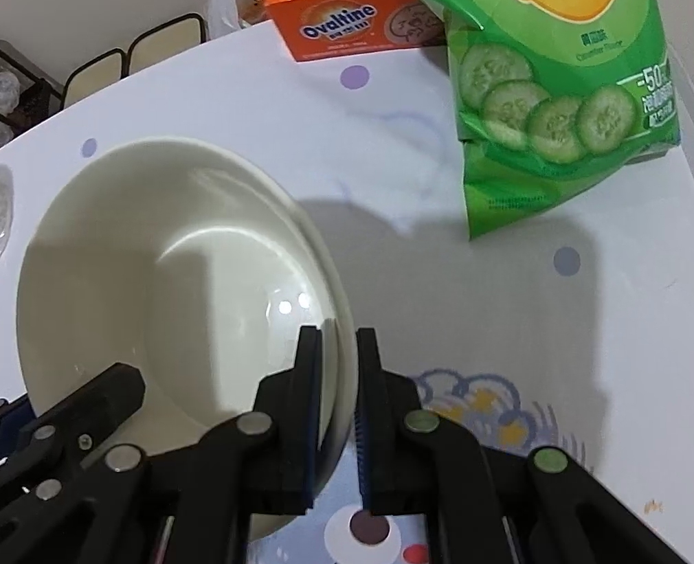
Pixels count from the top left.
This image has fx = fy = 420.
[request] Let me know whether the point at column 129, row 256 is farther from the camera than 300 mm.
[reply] No.
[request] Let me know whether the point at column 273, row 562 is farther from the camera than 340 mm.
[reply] No.
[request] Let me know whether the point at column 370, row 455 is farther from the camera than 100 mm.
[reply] No.
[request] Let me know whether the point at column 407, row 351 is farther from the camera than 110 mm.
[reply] Yes.
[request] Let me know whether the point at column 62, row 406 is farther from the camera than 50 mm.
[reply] Yes.
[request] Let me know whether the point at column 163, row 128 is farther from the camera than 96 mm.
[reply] Yes.
